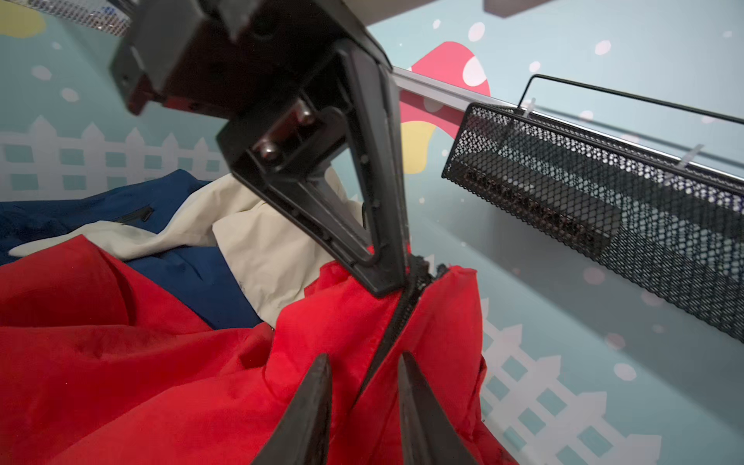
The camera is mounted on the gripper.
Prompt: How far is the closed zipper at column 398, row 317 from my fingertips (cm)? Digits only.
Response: 2

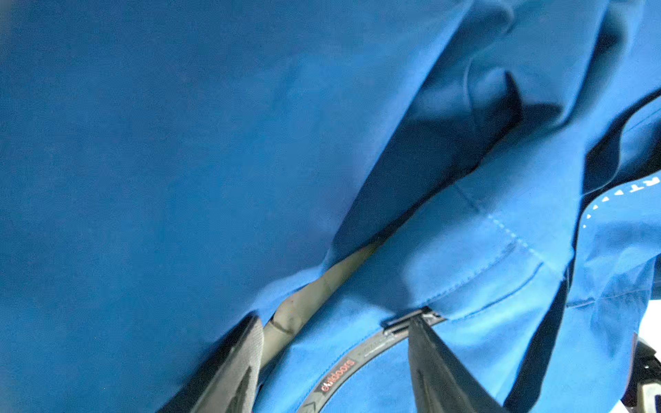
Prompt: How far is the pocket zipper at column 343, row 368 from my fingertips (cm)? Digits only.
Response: 3

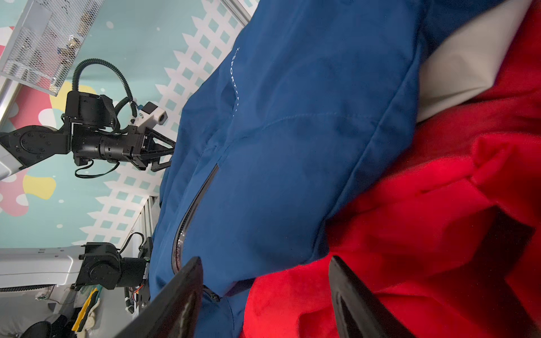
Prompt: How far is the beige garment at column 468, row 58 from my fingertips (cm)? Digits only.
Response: 16

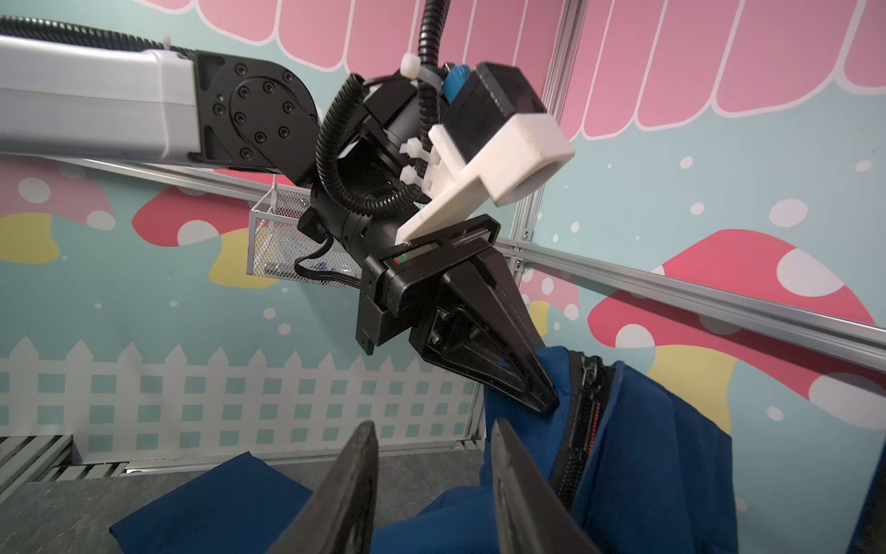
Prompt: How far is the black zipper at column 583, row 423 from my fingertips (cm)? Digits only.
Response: 7

